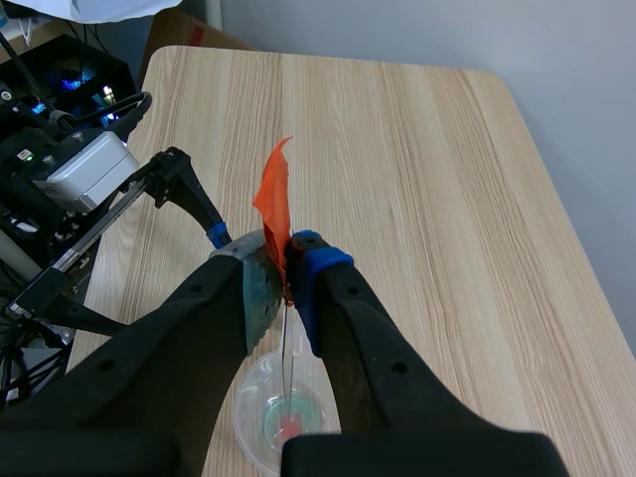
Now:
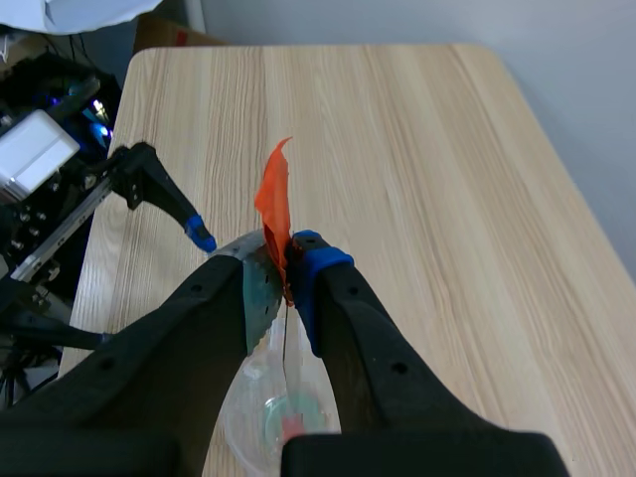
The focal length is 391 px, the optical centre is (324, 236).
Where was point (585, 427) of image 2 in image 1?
[558, 445]
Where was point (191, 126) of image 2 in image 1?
[208, 127]
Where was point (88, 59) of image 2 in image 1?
[100, 43]
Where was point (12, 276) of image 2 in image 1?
[54, 267]
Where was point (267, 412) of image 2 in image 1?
[267, 412]
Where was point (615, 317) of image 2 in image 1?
[594, 345]
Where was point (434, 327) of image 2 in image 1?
[428, 341]
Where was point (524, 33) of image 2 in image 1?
[531, 67]
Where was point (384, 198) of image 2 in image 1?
[388, 214]
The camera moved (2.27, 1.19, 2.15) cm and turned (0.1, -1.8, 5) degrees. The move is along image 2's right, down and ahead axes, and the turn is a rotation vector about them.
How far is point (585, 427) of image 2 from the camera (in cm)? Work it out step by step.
Match in image 1: (558, 445)
Lens distortion: small
Without the rotation = (558, 445) rotated by (-0.1, 1.8, -5) degrees = (593, 428)
Shift in x = 593 − 585 = 8 px, too small to triangulate
Depth by eye ≈ 35.1 cm
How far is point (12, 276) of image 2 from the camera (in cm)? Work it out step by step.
Match in image 1: (54, 267)
Lens distortion: small
Without the rotation = (54, 267) rotated by (-0.1, 1.8, -5) degrees = (75, 289)
Shift in x = 75 − 12 = 63 px
Pixels from centre = 75 − 324 = -249 px
Depth = (focal length × move right − pixels from centre × move ahead) ÷ shift = (391 × 2.27 − (-249) × 2.15) ÷ 63 = (887.57 − (-535.35)) ÷ 63 = 1422.92 ÷ 63 = 22.6 cm
